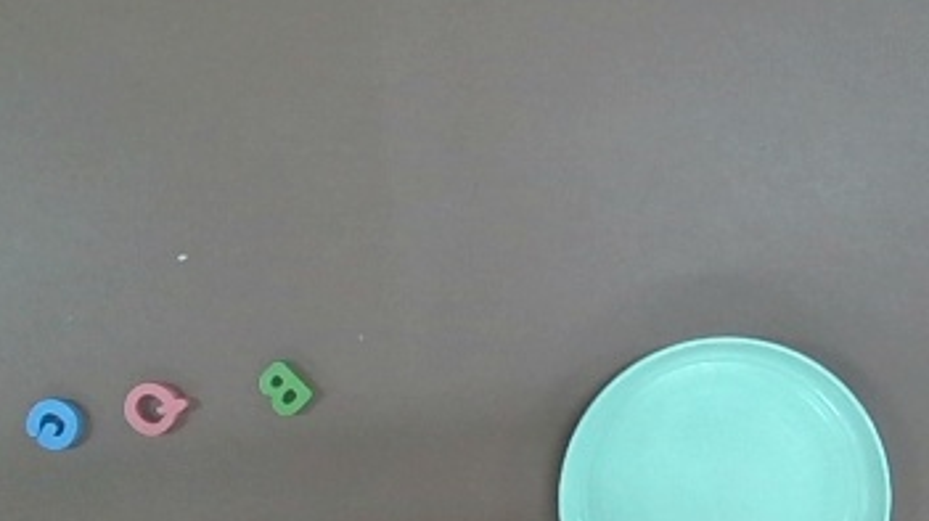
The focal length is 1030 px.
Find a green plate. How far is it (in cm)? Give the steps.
Position in the image: (726, 485)
Endpoints: (559, 499), (890, 499)
Size in pixels = 890 - 559 = 331 px
Real size ~ 19.8 cm
Distance from the camera = focal length * real size / size in pixels = 1030 * 19.8 / 331 = 61.6 cm
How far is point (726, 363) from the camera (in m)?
0.614
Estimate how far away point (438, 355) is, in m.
0.627
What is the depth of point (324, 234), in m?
0.619
